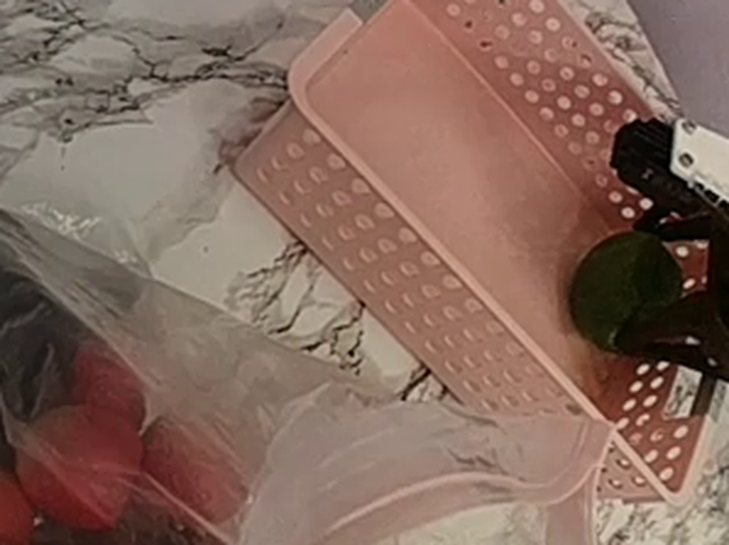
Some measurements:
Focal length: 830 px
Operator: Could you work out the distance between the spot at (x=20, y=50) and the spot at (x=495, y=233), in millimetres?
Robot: About 285 millimetres.
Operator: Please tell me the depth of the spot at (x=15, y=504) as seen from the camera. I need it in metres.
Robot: About 0.212 metres.
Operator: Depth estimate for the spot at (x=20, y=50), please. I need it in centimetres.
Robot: Close to 35.7 centimetres.
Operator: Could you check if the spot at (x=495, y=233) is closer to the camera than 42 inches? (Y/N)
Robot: Y
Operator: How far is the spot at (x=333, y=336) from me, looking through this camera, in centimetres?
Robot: I'd say 40.8 centimetres.
